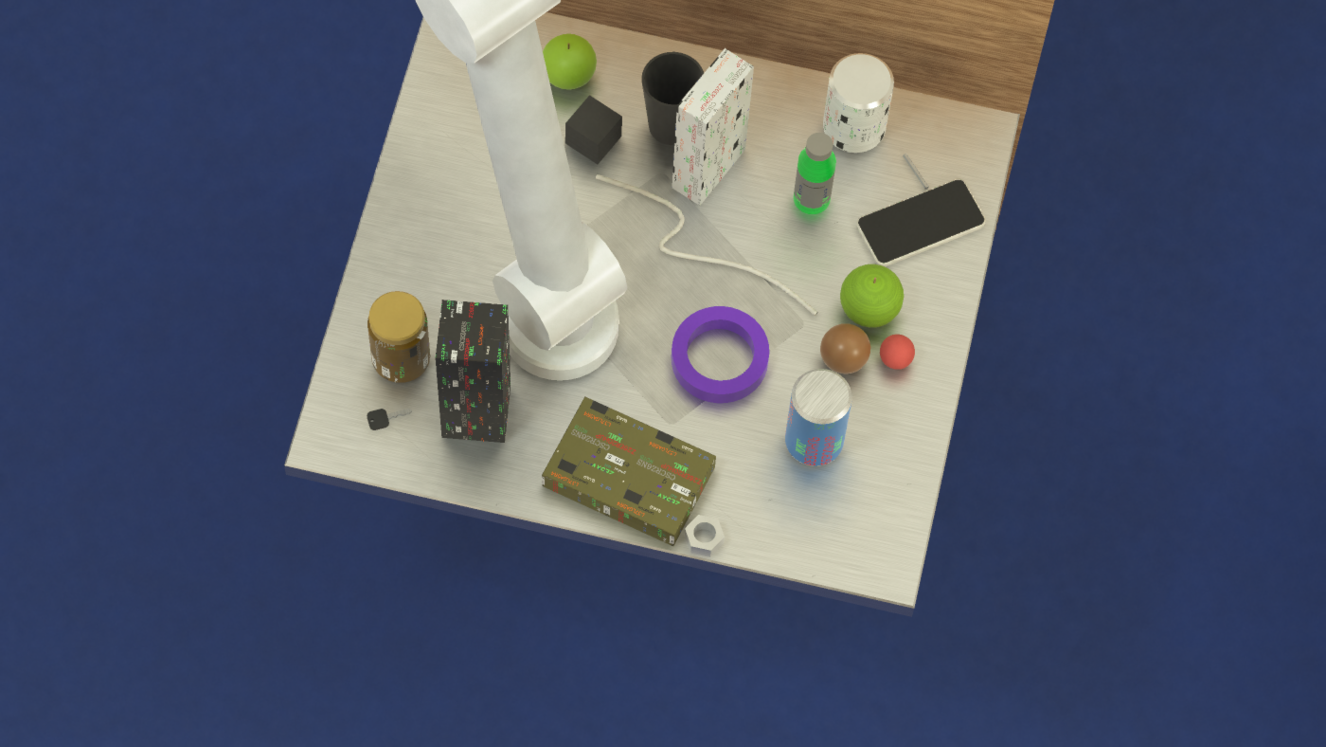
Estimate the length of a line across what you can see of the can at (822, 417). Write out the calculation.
True size ≈ 6.4 cm
Endpoints: (789, 412), (847, 422)
Size in the image = √((847 - 789)² + (422 - 412)²) = 59 px
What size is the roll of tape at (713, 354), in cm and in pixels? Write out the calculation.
True size ≈ 10.9 cm
Endpoints: (671, 354), (768, 354)
Size in the image = 768 - 671 = 97 px
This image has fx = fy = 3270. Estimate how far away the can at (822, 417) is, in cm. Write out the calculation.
Distance from the camera = focal length × true size / size in the image = 3270 × 6.4 / 59 = 354.7 cm
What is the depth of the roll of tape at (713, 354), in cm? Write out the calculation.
Distance from the camera = focal length × true size / size in the image = 3270 × 10.9 / 97 = 367.5 cm
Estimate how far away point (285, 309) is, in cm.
449.1
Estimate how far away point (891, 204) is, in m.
3.788
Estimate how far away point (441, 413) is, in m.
3.593
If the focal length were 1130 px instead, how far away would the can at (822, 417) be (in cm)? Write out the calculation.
Distance from the camera = focal length × true size / size in the image = 1130 × 6.4 / 59 = 122.6 cm
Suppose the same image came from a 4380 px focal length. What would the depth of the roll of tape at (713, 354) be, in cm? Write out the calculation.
Distance from the camera = focal length × true size / size in the image = 4380 × 10.9 / 97 = 492.2 cm
